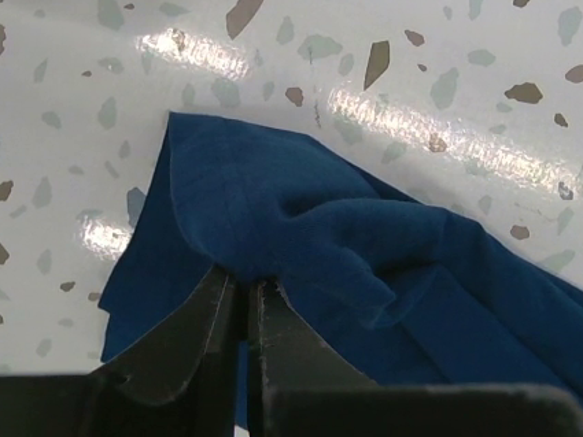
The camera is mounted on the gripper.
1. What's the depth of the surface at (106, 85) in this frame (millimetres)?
The camera is 277 millimetres from the surface at (106, 85).
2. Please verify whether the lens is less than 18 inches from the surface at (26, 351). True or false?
true
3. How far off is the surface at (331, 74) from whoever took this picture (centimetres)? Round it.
28 centimetres from the camera.
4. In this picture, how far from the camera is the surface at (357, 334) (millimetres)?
284 millimetres, roughly.
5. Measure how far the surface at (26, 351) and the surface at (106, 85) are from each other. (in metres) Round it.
That's roughly 0.16 metres.
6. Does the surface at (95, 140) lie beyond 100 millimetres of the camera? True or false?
true
